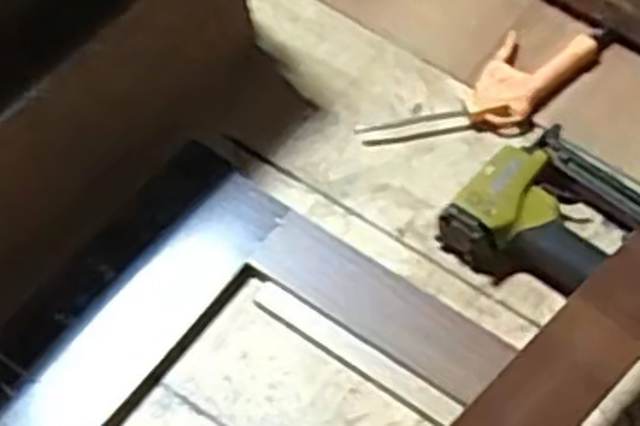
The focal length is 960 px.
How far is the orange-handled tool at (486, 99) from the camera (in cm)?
84.8
